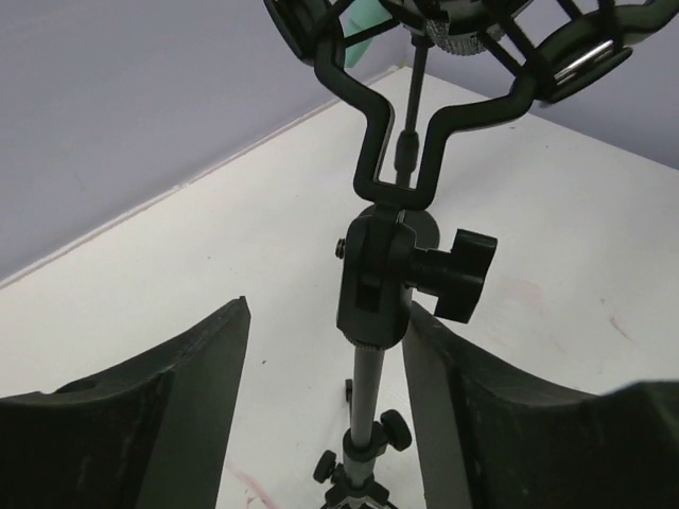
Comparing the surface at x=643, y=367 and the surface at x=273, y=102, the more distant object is the surface at x=273, y=102.
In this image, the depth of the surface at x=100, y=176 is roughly 52 centimetres.
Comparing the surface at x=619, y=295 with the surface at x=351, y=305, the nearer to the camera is the surface at x=351, y=305.
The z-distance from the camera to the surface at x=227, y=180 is 61 centimetres.
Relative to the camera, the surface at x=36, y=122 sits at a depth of 44 centimetres.
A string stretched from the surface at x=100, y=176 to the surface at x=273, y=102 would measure 29 centimetres.
